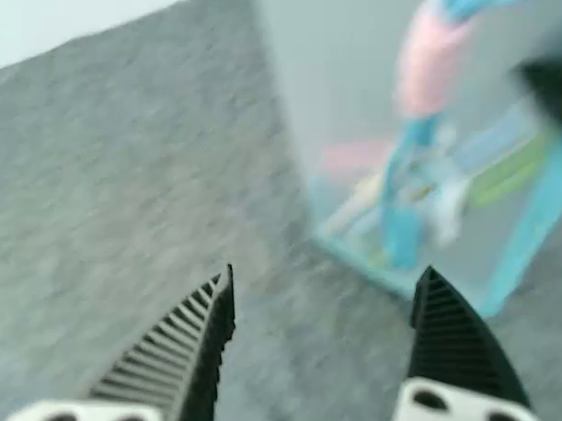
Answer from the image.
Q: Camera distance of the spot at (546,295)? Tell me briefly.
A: 251 mm or so.
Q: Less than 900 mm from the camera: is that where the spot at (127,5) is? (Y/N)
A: Y
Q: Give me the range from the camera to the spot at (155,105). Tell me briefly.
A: The depth is 335 mm.
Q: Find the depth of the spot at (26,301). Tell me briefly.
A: Around 301 mm.
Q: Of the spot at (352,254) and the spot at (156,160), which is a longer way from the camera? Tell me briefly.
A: The spot at (156,160) is further.
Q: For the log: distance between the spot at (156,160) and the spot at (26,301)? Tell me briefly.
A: Around 138 mm, point to point.
